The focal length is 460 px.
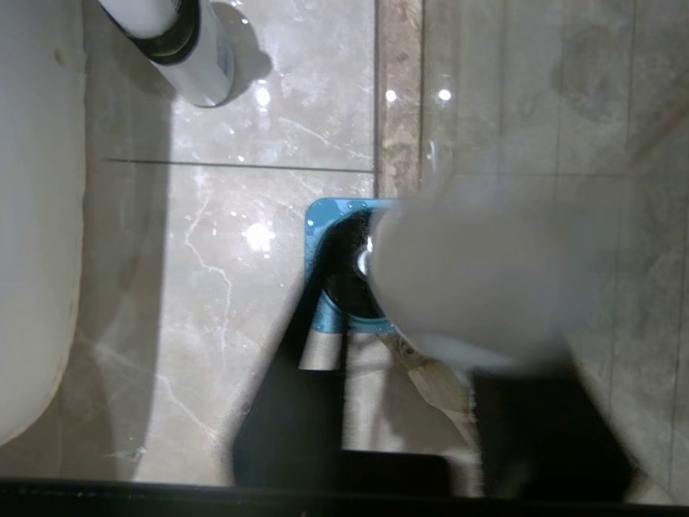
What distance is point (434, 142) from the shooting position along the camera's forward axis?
1.521ft

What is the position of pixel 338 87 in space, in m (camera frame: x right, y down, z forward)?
(-0.007, -0.187, 0.507)

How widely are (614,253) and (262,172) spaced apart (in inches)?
16.18

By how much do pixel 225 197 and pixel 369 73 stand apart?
0.209m

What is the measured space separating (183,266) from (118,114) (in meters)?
0.176

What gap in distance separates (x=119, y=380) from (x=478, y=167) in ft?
1.514

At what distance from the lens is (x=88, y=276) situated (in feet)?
1.685

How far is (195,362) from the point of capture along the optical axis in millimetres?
522

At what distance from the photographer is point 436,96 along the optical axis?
1.511ft

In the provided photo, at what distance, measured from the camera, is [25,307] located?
41.7 cm

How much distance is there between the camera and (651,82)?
1.670 ft

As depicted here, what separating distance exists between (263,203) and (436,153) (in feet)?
0.635

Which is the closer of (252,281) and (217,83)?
(217,83)

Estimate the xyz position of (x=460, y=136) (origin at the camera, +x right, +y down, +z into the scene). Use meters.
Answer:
(0.125, -0.133, 0.498)

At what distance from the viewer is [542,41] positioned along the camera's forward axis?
499mm

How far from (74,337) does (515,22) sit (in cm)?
59.5

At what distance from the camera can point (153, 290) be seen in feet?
1.696

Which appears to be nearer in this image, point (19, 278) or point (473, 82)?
point (19, 278)

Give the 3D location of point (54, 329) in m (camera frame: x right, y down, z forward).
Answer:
(-0.296, 0.073, 0.479)

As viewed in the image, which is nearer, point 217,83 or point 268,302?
point 217,83

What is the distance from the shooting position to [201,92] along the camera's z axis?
448 millimetres
